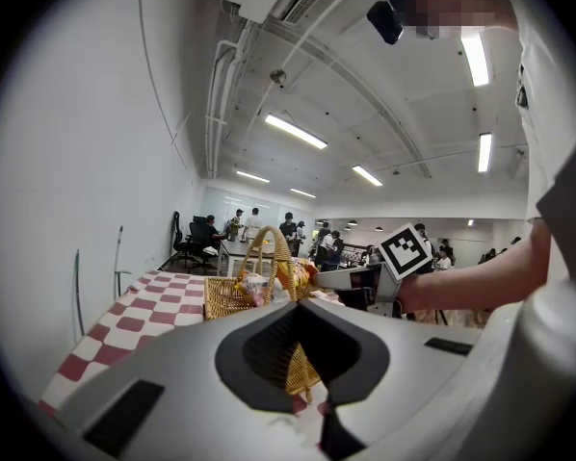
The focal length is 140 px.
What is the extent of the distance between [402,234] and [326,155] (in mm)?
4403

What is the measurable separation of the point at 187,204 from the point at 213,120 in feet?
8.037

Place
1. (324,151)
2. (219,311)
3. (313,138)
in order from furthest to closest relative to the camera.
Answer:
1. (324,151)
2. (313,138)
3. (219,311)

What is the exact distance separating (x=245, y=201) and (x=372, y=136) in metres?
4.432

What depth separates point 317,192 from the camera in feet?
19.226

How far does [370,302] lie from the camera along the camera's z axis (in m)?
0.217

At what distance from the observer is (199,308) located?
470 mm

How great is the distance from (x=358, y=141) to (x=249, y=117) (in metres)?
2.663

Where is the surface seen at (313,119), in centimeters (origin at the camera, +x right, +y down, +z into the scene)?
(52.2, -237.9, 263.0)

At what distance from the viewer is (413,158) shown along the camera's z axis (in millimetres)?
2536

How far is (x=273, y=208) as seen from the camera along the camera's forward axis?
543.9 centimetres

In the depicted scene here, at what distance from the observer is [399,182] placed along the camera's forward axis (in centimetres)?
373.5

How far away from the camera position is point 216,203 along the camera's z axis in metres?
4.896

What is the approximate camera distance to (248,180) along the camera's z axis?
524.6 centimetres

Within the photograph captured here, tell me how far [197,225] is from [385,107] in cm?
404.2

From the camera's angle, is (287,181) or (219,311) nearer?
(219,311)

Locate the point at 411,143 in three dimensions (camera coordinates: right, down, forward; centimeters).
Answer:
(248.1, -176.3, 209.0)

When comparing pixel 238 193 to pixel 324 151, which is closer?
pixel 324 151

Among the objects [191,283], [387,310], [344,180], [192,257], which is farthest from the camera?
[344,180]

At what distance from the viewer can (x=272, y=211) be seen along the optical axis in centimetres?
542.1

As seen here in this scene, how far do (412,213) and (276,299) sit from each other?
16.022 ft

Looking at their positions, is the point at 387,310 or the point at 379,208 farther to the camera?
the point at 379,208

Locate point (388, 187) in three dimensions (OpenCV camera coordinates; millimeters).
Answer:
(3231, -1402, 3984)
